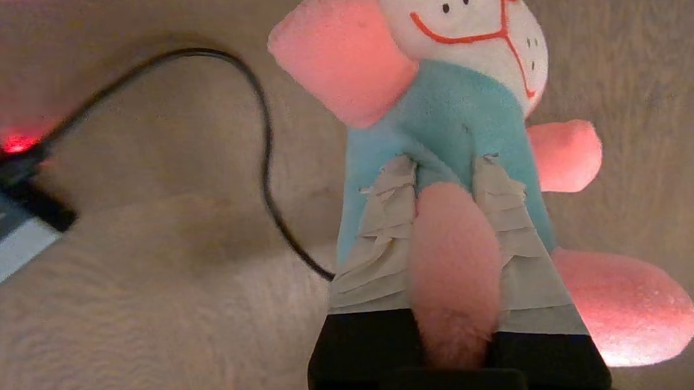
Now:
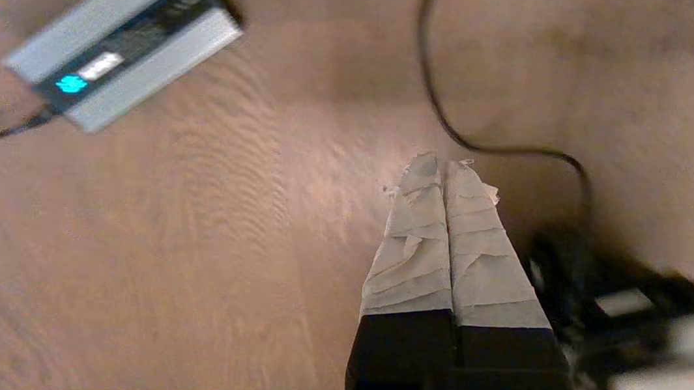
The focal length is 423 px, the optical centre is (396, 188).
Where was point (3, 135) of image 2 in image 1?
out of view
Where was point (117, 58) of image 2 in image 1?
out of view
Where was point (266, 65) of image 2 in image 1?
[110, 250]
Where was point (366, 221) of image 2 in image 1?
[256, 374]
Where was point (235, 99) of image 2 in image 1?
[81, 288]
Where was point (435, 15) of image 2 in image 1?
[279, 175]
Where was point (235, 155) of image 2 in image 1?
[92, 341]
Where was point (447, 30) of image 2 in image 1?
[294, 185]
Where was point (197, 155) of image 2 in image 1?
[45, 351]
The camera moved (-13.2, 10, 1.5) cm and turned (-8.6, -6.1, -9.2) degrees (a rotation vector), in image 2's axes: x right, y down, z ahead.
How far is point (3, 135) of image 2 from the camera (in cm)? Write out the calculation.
Match in image 1: out of view, so can't triangulate
Estimated depth ≈ 52.3 cm
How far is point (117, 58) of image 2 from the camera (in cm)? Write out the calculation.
Match in image 1: out of view, so can't triangulate
Estimated depth ≈ 45.4 cm
